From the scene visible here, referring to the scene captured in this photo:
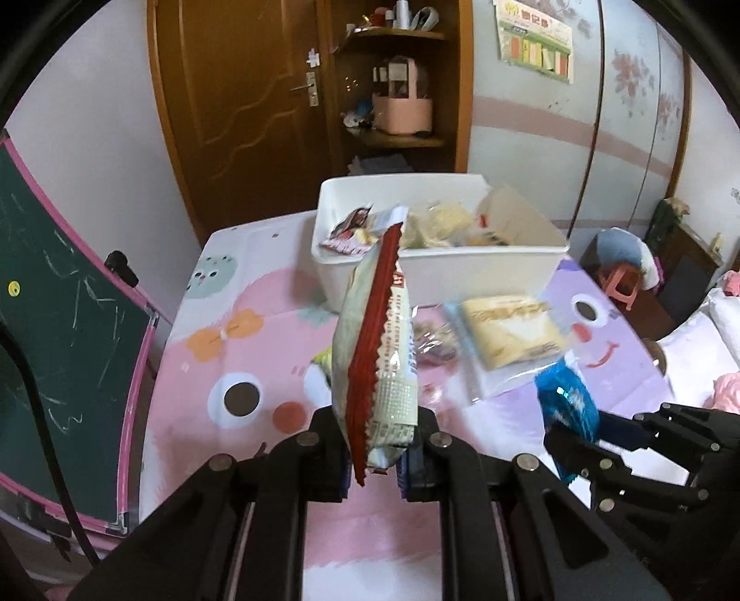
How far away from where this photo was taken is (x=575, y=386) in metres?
0.12

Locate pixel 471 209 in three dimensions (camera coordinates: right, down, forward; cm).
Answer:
(19.6, -19.6, 48.5)

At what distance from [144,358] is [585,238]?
78.97 inches

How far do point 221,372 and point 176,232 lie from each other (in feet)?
4.27

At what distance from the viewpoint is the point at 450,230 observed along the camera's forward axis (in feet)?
1.31

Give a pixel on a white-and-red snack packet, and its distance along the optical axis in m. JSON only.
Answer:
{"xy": [377, 352], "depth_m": 0.065}

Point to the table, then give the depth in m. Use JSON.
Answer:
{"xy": [259, 332], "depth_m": 0.325}

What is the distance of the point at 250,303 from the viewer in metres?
0.36

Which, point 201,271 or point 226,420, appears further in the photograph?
point 201,271

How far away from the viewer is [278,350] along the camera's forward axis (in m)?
0.30

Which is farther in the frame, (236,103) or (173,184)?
(173,184)

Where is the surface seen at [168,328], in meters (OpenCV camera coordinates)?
(-0.883, 0.064, 1.034)

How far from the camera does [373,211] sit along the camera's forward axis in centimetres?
47.8

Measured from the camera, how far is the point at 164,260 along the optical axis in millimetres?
1055

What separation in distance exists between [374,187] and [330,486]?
465 mm

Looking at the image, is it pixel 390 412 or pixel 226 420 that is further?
pixel 226 420

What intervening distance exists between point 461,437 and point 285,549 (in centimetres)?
22.3

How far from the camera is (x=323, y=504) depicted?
7.53 inches

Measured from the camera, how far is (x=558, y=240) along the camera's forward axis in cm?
30.2
